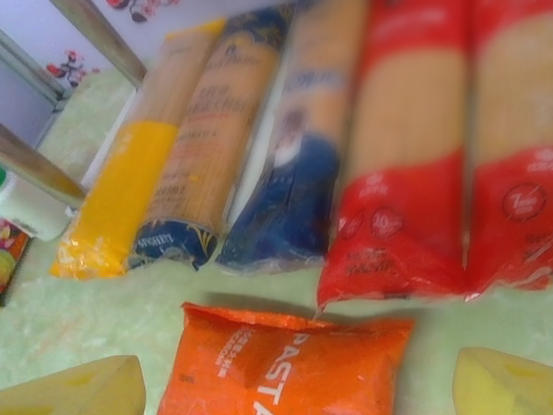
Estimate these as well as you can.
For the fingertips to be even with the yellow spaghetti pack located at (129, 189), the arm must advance 28 cm.
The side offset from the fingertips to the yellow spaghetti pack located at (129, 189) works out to 14 cm to the left.
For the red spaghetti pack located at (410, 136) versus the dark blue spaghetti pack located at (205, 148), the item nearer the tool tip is the red spaghetti pack.
